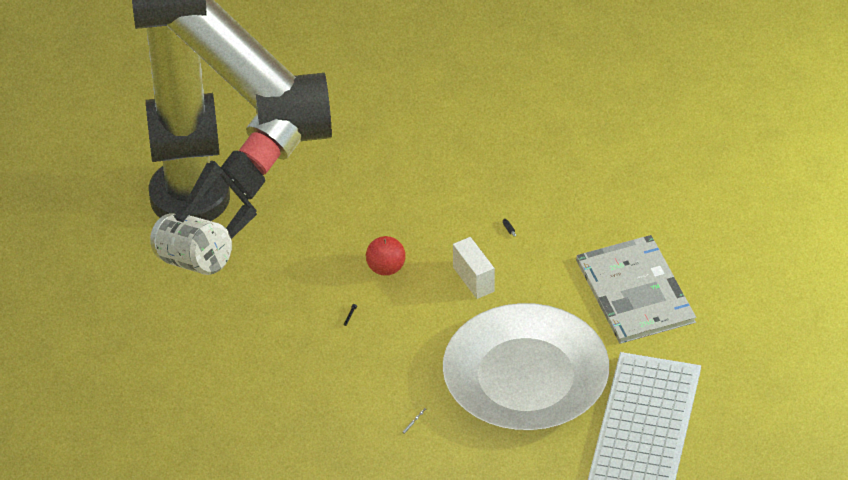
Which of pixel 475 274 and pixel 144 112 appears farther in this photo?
pixel 144 112

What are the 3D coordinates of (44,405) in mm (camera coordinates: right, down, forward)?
(-598, 261, 4836)

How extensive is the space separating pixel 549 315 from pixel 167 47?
2.459 ft

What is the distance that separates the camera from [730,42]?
5.370 m

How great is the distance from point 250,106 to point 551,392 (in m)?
0.823

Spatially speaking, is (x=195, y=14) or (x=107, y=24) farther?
(x=107, y=24)

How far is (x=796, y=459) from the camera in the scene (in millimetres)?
4733

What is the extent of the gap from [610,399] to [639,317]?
0.179 metres

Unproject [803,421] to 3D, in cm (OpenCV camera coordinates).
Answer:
(59.2, 28.3, 478.5)

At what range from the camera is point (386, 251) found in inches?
195.62

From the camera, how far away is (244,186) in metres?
4.704

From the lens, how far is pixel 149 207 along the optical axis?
5.125 meters

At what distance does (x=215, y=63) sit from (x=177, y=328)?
0.485 meters

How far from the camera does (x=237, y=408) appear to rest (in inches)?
189.93

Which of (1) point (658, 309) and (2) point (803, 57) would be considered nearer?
(1) point (658, 309)

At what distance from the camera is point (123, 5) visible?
546.4 cm

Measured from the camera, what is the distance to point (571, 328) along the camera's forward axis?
192.97 inches
